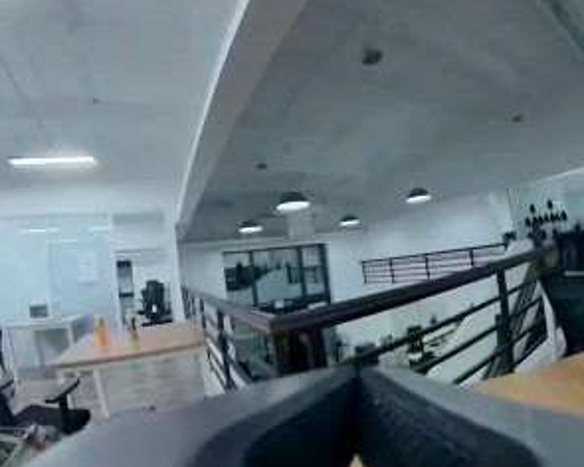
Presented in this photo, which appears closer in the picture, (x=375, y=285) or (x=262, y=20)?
(x=262, y=20)

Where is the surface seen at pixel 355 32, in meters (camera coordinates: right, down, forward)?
(0.604, -2.192, 2.796)

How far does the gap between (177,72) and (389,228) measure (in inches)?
201.56

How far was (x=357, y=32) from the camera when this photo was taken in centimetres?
279.5

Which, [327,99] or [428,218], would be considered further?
[428,218]

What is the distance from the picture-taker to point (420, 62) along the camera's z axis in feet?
10.641

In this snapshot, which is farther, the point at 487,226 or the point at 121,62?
the point at 487,226

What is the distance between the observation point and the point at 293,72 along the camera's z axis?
3483 mm

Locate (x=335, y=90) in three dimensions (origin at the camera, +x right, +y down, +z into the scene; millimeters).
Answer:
(552, -2017, 3885)

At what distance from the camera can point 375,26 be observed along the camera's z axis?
2.697 m

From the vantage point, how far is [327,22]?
2664mm

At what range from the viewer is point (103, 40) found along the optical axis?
2.640 m

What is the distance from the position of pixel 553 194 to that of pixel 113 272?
8.107m

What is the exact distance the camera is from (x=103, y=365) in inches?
66.87

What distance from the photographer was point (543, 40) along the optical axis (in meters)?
2.496

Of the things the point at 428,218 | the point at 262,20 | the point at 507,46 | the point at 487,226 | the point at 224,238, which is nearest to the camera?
the point at 262,20

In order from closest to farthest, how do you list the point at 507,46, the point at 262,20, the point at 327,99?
the point at 262,20 < the point at 507,46 < the point at 327,99

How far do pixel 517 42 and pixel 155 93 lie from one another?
15.648ft

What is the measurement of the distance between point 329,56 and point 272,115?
59.80 inches

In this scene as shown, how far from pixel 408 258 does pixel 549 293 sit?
5.461m

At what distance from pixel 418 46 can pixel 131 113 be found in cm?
402.6

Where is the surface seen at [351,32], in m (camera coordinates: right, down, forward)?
(0.560, -2.187, 2.799)

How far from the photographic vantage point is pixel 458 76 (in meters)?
3.498
